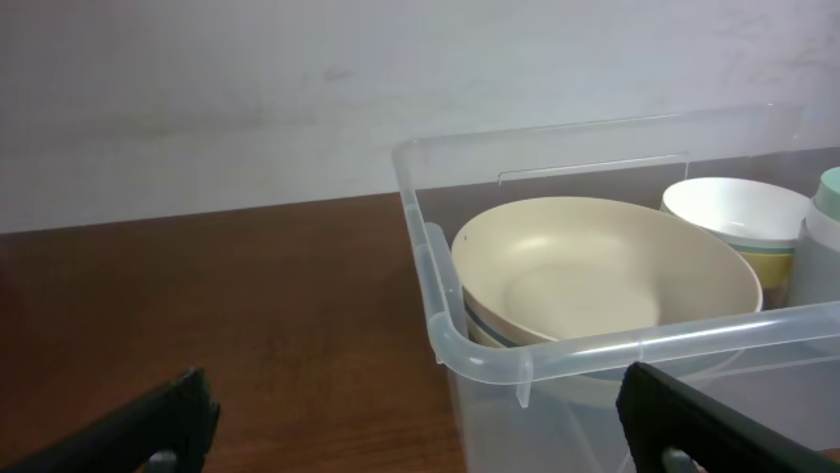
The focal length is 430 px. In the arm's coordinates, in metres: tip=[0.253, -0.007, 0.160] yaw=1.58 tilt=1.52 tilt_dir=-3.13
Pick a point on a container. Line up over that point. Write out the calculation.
Container: pixel (561, 421)
Where the gripper would land: below the image
Offset right in the image ~ 0.073 m
Offset up in the image ~ 0.098 m
Image right, in the arm's axes = (cos(yaw), sin(yaw)) = (cos(1.58), sin(1.58)) = (-0.009, 1.000)
Image up, in the arm's axes = (-sin(yaw), cos(yaw)) = (-1.000, -0.009)
Move = offset right * image right + offset up * image up = 0.073 * (-0.009, 1.000) + 0.098 * (-1.000, -0.009) = (-0.099, 0.072) m
Target = tip + move = (0.253, -0.007) + (-0.099, 0.072) = (0.154, 0.065) m
Length of the move = sqrt((-0.099)**2 + 0.072**2) = 0.122 m
Lined up to begin with (within 0.02 m)? 0.122 >= 0.02, so no
